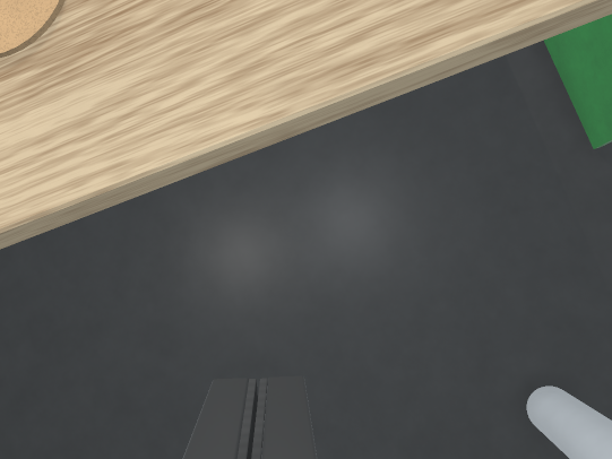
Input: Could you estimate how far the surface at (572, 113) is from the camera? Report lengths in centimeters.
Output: 87.9 centimeters
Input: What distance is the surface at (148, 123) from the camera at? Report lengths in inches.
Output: 9.6 inches
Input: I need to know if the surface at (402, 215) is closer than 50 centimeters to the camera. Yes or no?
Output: no
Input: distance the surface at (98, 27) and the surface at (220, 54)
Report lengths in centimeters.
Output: 8.1 centimeters
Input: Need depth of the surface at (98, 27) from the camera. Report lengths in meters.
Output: 0.254 meters
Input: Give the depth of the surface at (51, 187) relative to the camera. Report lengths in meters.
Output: 0.249 meters
